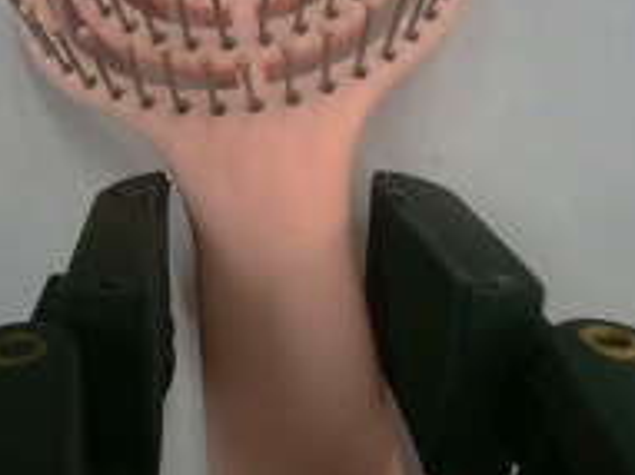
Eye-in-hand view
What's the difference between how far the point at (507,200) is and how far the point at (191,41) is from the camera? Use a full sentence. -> The offset in depth of the point at (507,200) relative to the point at (191,41) is 2.7 cm.
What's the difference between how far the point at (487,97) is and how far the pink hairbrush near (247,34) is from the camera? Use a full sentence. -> The offset in depth of the point at (487,97) relative to the pink hairbrush near (247,34) is 3.0 cm.
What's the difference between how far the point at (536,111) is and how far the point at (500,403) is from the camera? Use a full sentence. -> The offset in depth of the point at (536,111) relative to the point at (500,403) is 4.1 cm.
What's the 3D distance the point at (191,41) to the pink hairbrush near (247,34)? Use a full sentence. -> Between the point at (191,41) and the pink hairbrush near (247,34), the distance is 0.7 cm.
